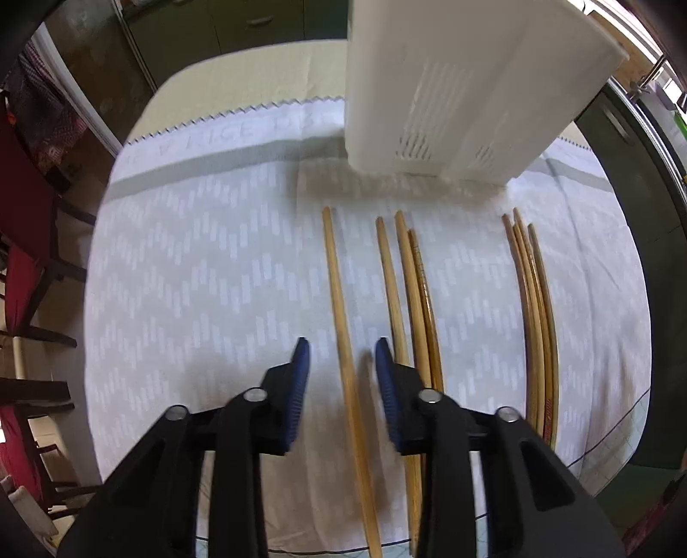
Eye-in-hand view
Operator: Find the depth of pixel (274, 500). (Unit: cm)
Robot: 11.5 cm
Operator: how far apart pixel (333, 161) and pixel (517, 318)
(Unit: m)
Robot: 0.166 m
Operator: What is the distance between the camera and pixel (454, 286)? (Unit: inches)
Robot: 6.0 in
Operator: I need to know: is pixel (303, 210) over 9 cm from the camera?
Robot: Yes
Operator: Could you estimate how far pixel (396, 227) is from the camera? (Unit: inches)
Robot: 6.3 in
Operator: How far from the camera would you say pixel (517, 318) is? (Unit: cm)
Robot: 14.9 cm
